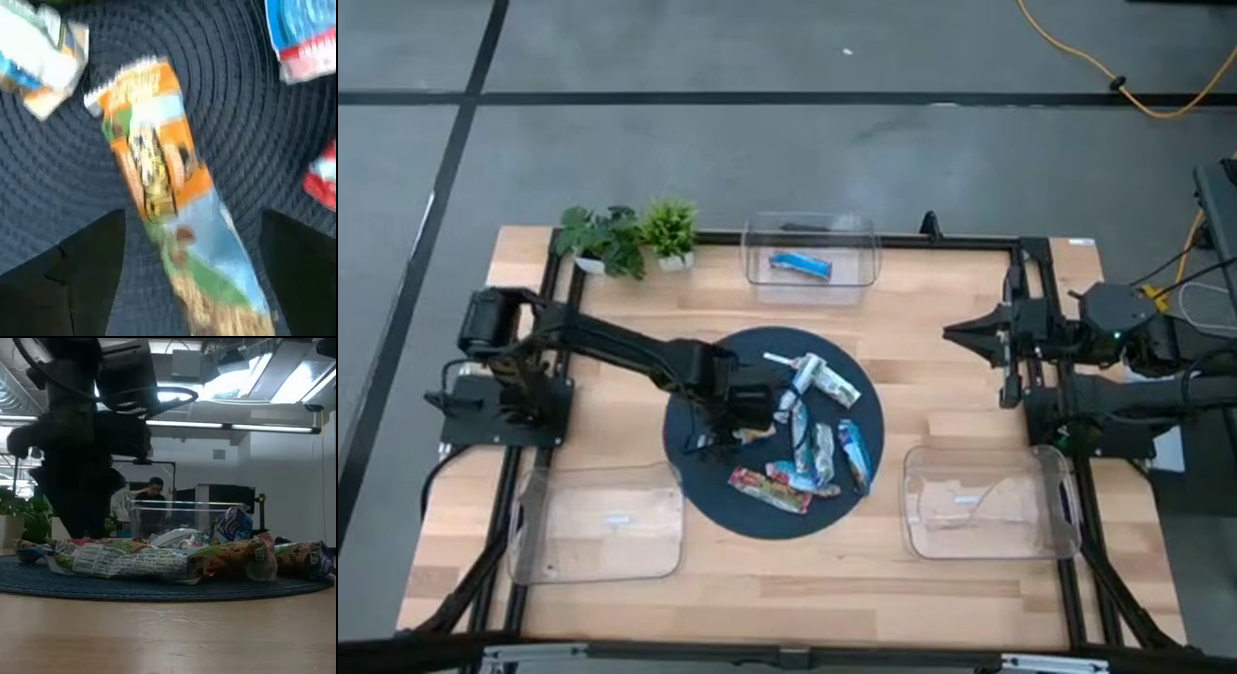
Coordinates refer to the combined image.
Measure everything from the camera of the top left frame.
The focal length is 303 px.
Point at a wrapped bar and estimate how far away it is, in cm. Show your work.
Position in the image: (171, 201)
Edge pixels: (145, 225), (217, 192)
Size in the image = √((217 - 145)² + (225 - 192)²) = 79 px
Actual size ≈ 2.8 cm
Distance = focal length · actual size / size in the image = 303 · 2.8 / 79 = 10.7 cm
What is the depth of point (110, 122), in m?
0.105
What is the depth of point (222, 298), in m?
0.108
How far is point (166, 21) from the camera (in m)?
0.122
